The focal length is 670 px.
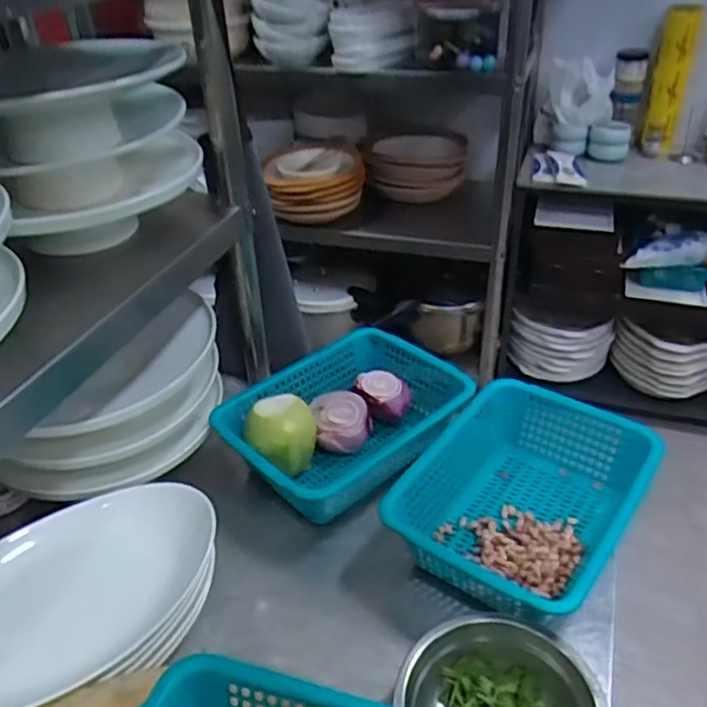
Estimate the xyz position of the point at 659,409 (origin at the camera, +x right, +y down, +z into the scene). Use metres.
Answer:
(0.994, 0.181, 2.175)

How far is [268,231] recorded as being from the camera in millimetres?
889

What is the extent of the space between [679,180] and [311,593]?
1718mm

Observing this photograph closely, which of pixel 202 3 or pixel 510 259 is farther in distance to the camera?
pixel 510 259

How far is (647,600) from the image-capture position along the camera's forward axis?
1.58 meters

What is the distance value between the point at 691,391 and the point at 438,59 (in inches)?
51.79

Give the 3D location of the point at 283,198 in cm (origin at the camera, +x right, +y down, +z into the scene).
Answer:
(-21.8, -48.1, 208.0)

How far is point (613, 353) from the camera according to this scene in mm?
2156

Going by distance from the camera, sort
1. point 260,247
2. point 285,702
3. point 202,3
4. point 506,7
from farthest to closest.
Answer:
point 506,7 > point 260,247 > point 202,3 > point 285,702

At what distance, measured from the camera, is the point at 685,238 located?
191.6cm

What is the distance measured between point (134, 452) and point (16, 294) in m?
0.30

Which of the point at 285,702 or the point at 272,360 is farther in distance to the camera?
the point at 272,360

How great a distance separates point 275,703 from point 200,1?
26.47 inches

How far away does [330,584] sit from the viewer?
0.74m

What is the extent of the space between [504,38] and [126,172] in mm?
1078

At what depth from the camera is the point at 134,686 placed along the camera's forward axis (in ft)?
1.86

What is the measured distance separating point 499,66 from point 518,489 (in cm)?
116.2

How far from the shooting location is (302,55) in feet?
5.93

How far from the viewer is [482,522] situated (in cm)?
78.0

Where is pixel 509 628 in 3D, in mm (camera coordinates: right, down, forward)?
(145, 255, 622)

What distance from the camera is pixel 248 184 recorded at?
0.84 m

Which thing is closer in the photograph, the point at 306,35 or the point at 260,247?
the point at 260,247

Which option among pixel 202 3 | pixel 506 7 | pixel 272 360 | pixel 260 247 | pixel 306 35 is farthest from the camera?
pixel 306 35
